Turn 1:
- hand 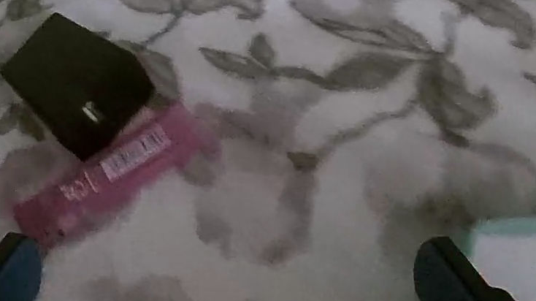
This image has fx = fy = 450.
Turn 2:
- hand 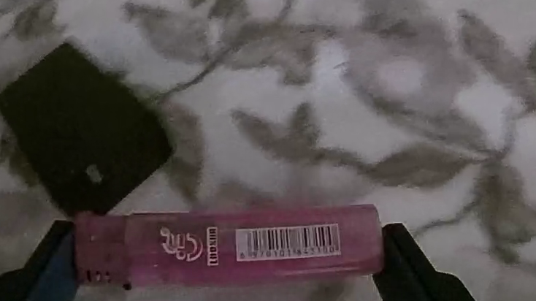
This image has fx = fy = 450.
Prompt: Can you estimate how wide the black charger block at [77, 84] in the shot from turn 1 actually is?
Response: 0.040 m

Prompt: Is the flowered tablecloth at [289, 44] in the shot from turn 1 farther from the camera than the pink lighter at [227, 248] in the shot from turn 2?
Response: yes

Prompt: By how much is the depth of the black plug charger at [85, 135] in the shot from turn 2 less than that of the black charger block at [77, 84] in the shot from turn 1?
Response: 0.028 m

